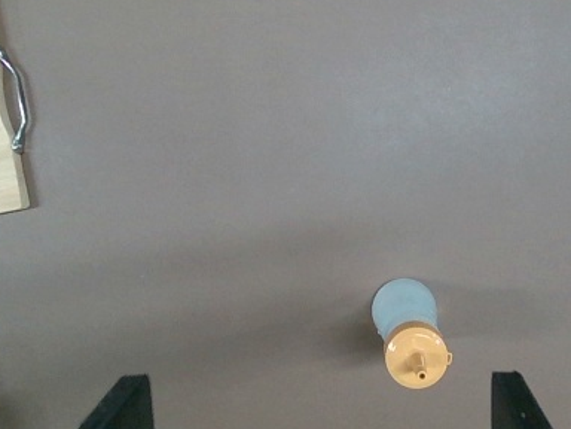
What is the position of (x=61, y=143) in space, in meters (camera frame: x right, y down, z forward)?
(-0.246, -0.080, 0.672)

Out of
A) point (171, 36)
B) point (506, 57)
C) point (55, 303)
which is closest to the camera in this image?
point (506, 57)

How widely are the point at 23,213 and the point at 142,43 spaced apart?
23.2 centimetres

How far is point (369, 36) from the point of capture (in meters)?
0.61

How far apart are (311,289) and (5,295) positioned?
1.133ft

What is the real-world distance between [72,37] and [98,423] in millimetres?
611

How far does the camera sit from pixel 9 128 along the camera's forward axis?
66.9 cm

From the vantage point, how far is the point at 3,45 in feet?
2.20

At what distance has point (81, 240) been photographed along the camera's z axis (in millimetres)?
681

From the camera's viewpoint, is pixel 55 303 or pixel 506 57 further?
pixel 55 303

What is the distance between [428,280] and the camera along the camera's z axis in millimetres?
634

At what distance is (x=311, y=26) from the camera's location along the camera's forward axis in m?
0.62

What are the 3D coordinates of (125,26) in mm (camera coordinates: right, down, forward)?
(-175, -209, 649)

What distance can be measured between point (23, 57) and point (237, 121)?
0.25m

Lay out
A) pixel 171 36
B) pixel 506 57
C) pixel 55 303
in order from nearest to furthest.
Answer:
1. pixel 506 57
2. pixel 171 36
3. pixel 55 303

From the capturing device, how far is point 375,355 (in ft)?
2.13

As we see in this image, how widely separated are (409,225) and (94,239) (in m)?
0.35

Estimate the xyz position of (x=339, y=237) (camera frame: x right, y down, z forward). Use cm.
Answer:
(6.2, 2.5, 64.2)

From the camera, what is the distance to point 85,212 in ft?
2.22

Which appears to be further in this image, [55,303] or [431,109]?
[55,303]

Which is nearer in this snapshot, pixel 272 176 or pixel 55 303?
pixel 272 176

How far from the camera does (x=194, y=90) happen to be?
64.6 cm

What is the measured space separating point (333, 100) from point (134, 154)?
0.752 feet
